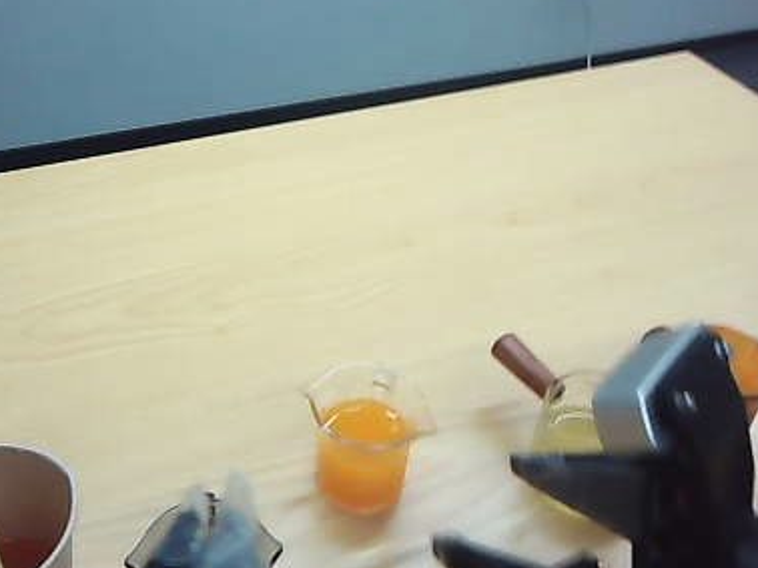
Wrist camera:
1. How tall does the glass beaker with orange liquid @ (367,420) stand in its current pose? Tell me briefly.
I'd say 52 mm.
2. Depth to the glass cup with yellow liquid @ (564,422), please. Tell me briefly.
The glass cup with yellow liquid @ (564,422) sits about 526 mm away.
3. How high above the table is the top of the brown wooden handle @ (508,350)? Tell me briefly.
Its top is 46 mm up.
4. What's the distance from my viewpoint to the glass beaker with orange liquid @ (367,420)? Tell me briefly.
I'd say 503 mm.
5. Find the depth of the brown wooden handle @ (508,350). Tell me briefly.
About 540 mm.
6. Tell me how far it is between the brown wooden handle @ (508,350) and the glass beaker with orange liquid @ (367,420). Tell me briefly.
Best guess: 99 mm.
